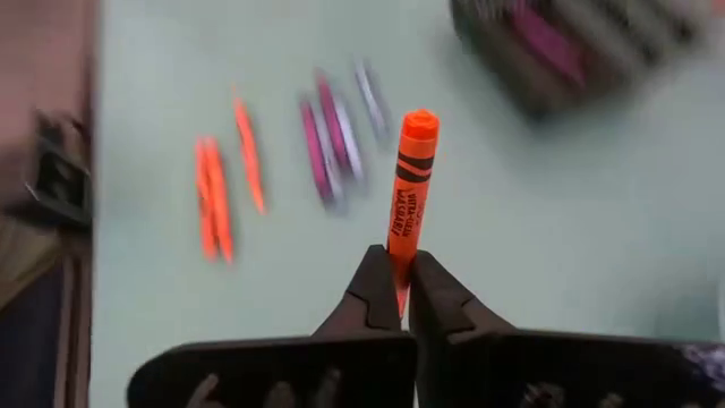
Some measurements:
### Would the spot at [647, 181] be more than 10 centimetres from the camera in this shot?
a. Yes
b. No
a

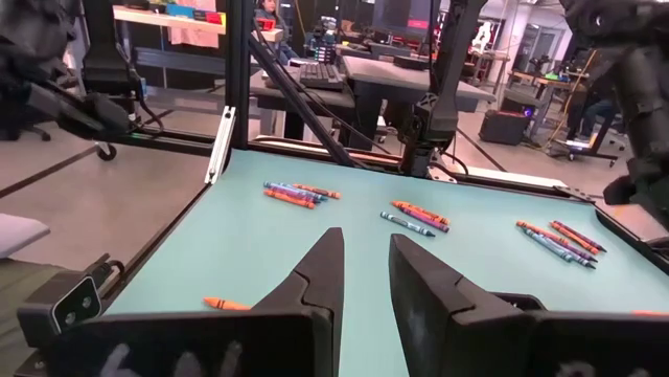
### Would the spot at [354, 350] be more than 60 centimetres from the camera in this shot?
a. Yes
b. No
b

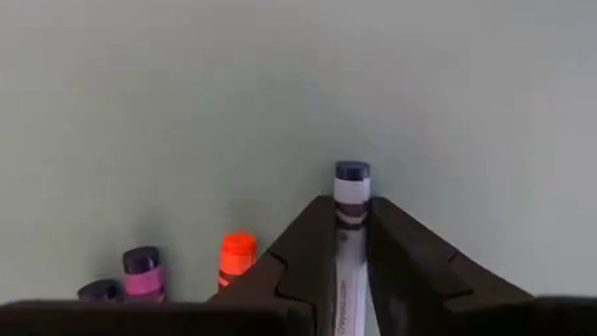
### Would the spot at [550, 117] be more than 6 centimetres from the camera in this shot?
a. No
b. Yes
b

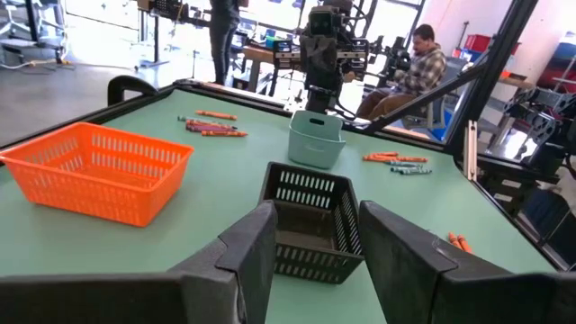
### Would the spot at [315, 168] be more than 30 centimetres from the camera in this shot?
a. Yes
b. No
a

